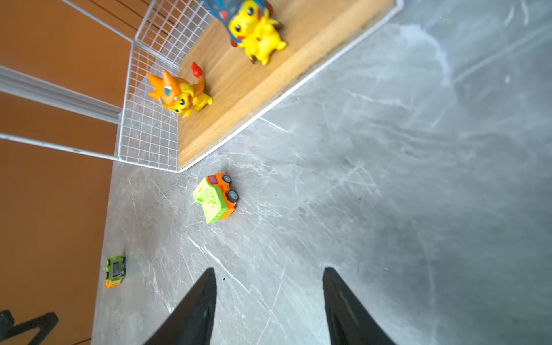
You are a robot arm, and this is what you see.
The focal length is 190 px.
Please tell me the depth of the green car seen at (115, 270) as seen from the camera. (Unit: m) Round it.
About 0.38 m from the camera.

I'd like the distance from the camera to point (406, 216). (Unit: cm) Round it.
Estimated at 12 cm.

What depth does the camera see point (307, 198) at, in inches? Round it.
It's about 6 in away.

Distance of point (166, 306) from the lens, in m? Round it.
Maybe 0.27 m.

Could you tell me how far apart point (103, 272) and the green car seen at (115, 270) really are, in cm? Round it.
Straight line: 16 cm.

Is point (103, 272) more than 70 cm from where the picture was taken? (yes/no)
no

